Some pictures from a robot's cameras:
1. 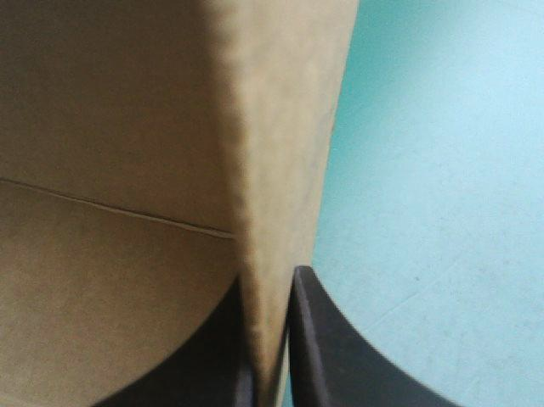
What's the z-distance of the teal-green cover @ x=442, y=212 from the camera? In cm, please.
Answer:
23.6
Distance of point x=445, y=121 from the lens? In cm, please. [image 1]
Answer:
27.3
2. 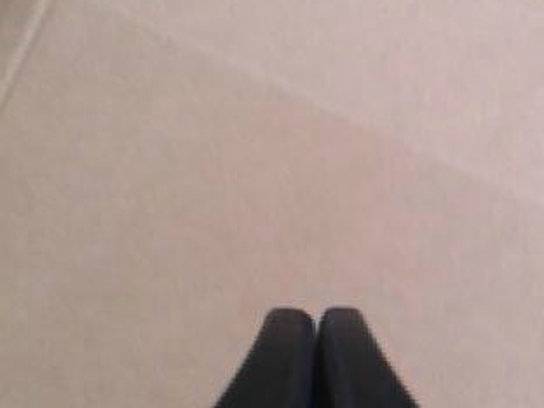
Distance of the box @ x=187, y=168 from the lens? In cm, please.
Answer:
27.2
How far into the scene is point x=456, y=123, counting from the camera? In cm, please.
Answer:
26.6
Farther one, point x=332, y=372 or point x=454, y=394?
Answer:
point x=454, y=394
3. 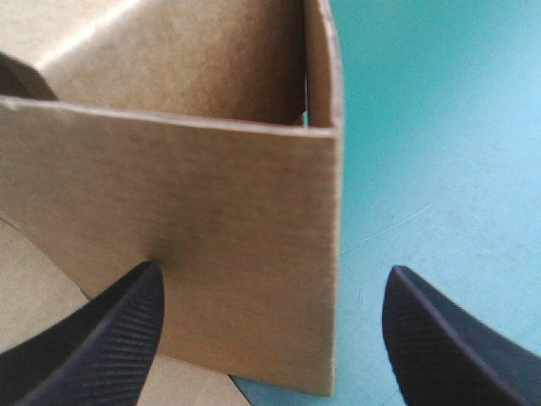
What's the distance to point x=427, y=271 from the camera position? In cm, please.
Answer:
24.1
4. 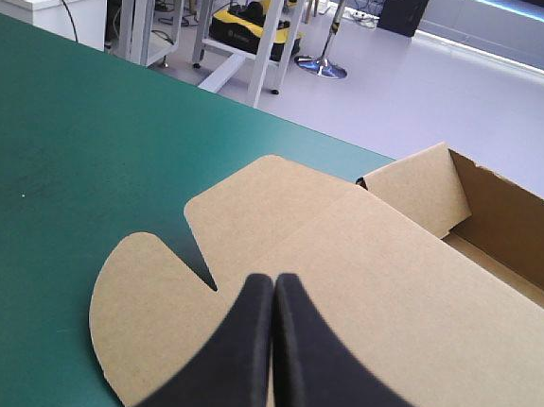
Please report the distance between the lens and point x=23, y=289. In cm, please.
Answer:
38.6
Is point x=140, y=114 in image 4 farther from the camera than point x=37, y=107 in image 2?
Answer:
yes
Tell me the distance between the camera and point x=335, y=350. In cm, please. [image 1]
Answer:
7.7
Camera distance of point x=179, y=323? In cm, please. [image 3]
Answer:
17.1
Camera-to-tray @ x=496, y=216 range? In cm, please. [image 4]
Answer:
57.3
